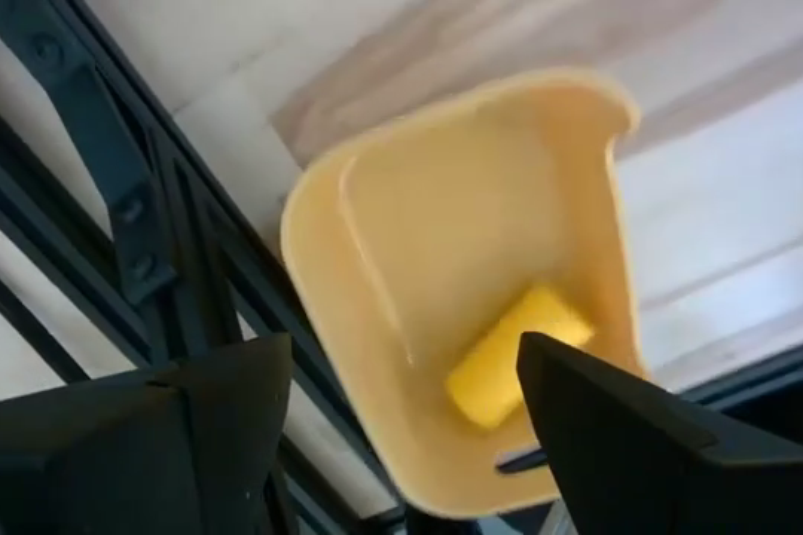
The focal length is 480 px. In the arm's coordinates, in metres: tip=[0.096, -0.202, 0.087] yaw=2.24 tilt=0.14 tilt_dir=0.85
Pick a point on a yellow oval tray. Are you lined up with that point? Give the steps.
Yellow oval tray: pixel (371, 223)
Spot straight below the gripper: (381, 203)
Error right in the image ≈ -0.005 m
Error up in the image ≈ -0.009 m
Image right, in the arm's axes = (cos(yaw), sin(yaw)) = (cos(2.24), sin(2.24)) = (-0.620, 0.784)
Image up, in the arm's axes = (-sin(yaw), cos(yaw)) = (-0.784, -0.620)
Move = error right · image right + error up · image up = -0.005 · (-0.620, 0.784) + (-0.009) · (-0.784, -0.620) = (0.010, 0.002) m
New position = tip + move = (0.096, -0.202) + (0.010, 0.002) = (0.106, -0.200) m
Length of the move = √(0.010² + 0.002²) = 0.010 m
Lined up (within 0.02 m)? 0.010 < 0.02, so yes
